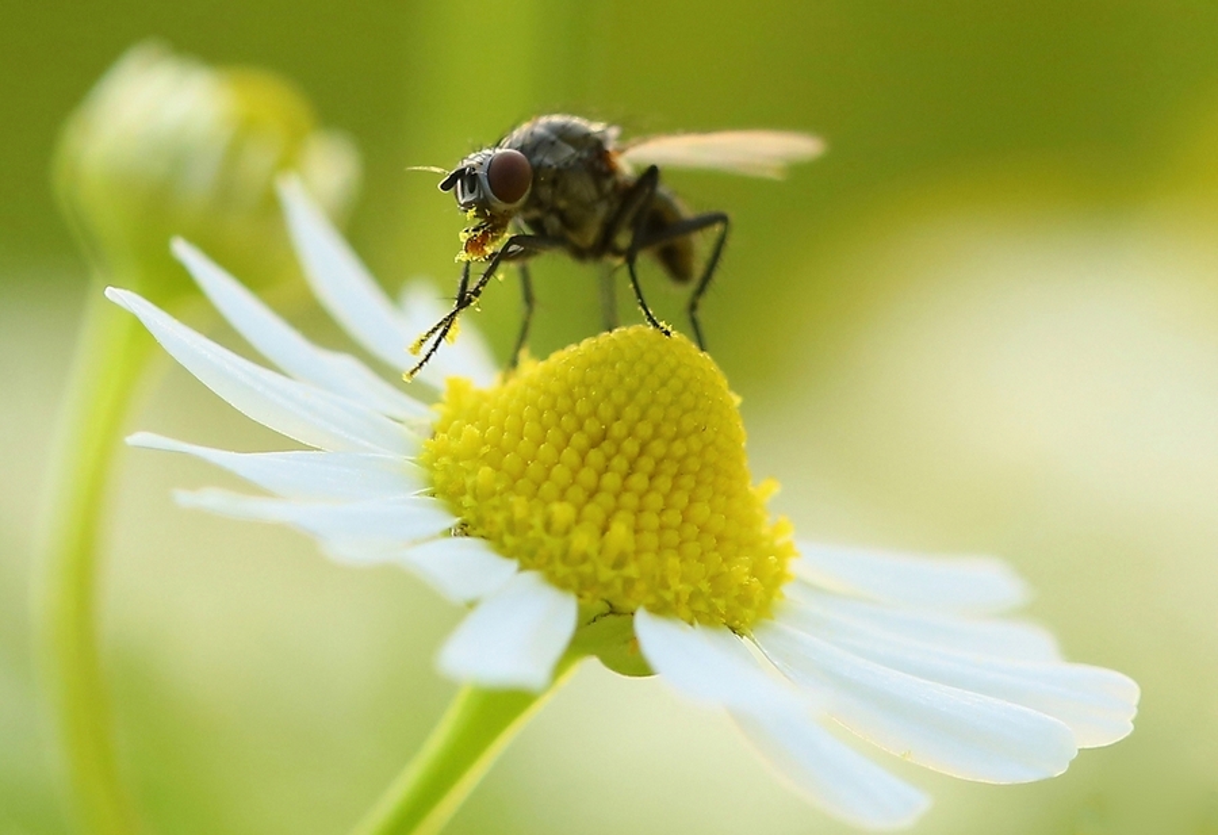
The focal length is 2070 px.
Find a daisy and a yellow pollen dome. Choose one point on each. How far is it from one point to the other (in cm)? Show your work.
Daisy: at (635, 540), depth ≈ 3.4 cm
Yellow pollen dome: at (616, 478), depth ≈ 3.5 cm
Offset across the image ≈ 0.1 cm
Depth offset = 3.5 − 3.4 = 0.1 cm
Distance = √(offset across the image² + depth offset²) = √(0.1² + 0.1²) = 0.1 cm
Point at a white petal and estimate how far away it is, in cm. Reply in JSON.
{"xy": [1008, 681], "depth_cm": 3.5}
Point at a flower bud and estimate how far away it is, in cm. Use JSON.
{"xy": [192, 165], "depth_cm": 4.7}
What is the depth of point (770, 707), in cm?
3.0
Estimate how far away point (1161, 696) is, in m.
0.06
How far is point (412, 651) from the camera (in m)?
0.06
